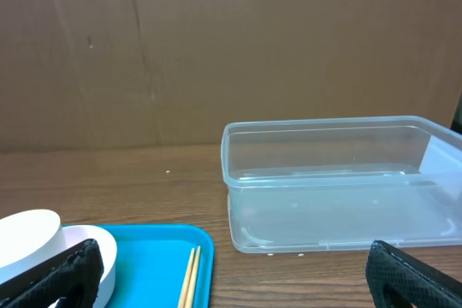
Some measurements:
(1) If the gripper moved right, as seen from its wrist camera, would that carry it toward the white cup located at [17, 242]?
[A] no
[B] yes
Solution: [A] no
(2) From the camera's perspective, should a hand pushing the white cup located at [17, 242] sideways away from the gripper start on its right or left side?
[A] left
[B] right
Solution: [B] right
